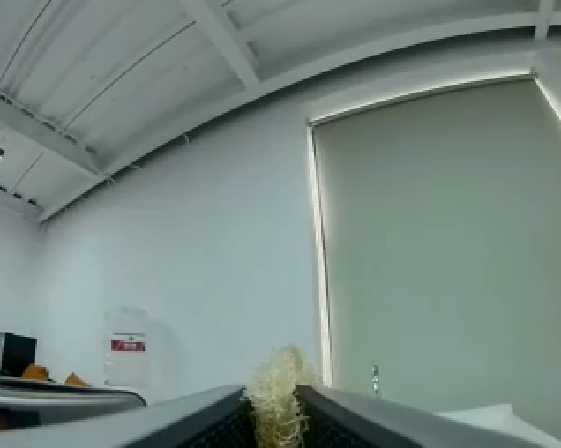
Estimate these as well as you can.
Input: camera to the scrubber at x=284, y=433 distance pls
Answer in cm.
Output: 8.4 cm
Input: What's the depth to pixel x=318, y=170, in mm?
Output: 1665 mm
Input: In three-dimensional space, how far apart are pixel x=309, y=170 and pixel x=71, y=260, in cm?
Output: 269.6 cm
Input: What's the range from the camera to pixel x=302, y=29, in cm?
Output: 153.6 cm
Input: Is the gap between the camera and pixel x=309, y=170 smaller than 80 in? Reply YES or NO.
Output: YES
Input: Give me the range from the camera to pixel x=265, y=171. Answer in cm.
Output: 164.1 cm
